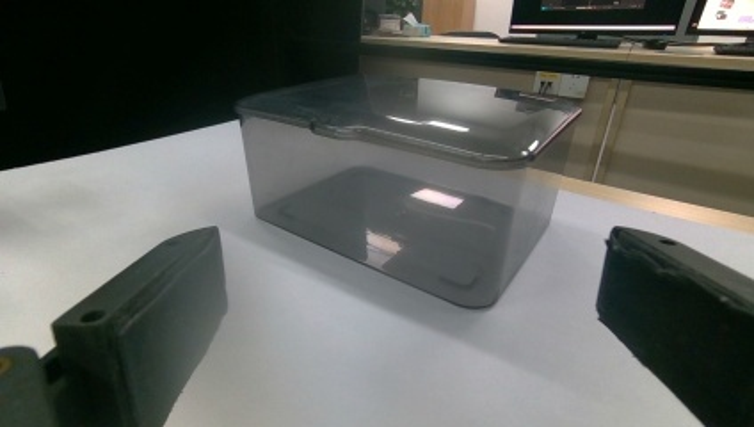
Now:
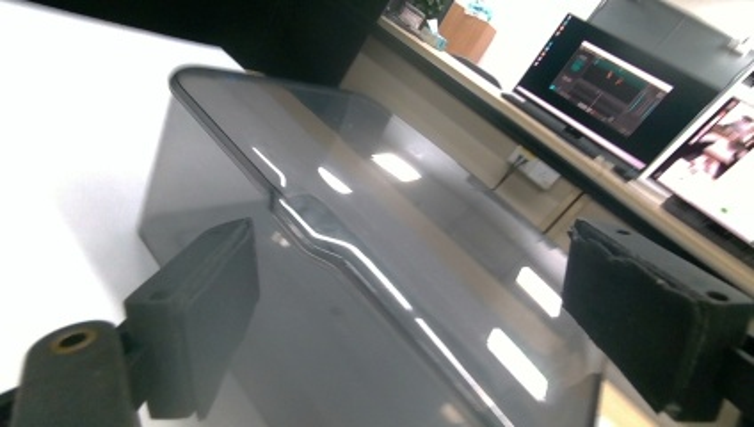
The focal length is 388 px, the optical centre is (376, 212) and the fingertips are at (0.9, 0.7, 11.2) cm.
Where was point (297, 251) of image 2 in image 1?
[337, 143]
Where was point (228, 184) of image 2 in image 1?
[289, 139]
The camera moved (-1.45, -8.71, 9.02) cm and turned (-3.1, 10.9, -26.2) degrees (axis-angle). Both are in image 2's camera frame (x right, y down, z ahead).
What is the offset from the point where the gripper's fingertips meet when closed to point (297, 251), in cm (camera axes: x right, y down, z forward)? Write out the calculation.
Match in image 1: (337, 143)
Lens distortion: small
Without the rotation = (337, 143) rotated by (3.1, -10.9, 26.2) degrees = (303, 92)
Disparity in y = 92 - 251 = -159 px
Pixels from centre = 92 - 212 = -120 px
Depth = (focal length * move down - pixels from centre * move ahead) / disparity = (388 * (-8.71) - (-120) * 9.02) / (-159) = (-3379.48 - (-1082.4)) / (-159) = -2297.08 / (-159) = 14.4 cm
Right of the camera = (x - centre x) * depth / focal length = (297 - 376) * 14.4 / 388 = -2.9 cm
Down from the camera = (y - centre y) * depth / focal length = (251 - 212) * 14.4 / 388 = 1.4 cm
Offset = (right, down, depth) - fingertips = (-2.9, 1.4, 14.4) - (0.9, 0.7, 11.2) = (-3.8, 0.7, 3.2) cm
Between the fingers? no
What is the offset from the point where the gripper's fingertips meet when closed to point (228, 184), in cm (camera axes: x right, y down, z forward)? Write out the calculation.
Match in image 1: (289, 139)
Lens distortion: small
Without the rotation = (289, 139) rotated by (3.1, -10.9, 26.2) degrees = (258, 63)
Disparity in y = 63 - 184 = -121 px
Pixels from centre = 63 - 212 = -149 px
Depth = (focal length * move down - pixels from centre * move ahead) / disparity = (388 * (-8.71) - (-149) * 9.02) / (-121) = (-3379.48 - (-1343.98)) / (-121) = -2035.5 / (-121) = 16.8 cm
Right of the camera = (x - centre x) * depth / focal length = (228 - 376) * 16.8 / 388 = -6.4 cm
Down from the camera = (y - centre y) * depth / focal length = (184 - 212) * 16.8 / 388 = -1.2 cm
Offset = (right, down, depth) - fingertips = (-6.4, -1.2, 16.8) - (0.9, 0.7, 11.2) = (-7.3, -1.9, 5.6) cm
Between the fingers? no
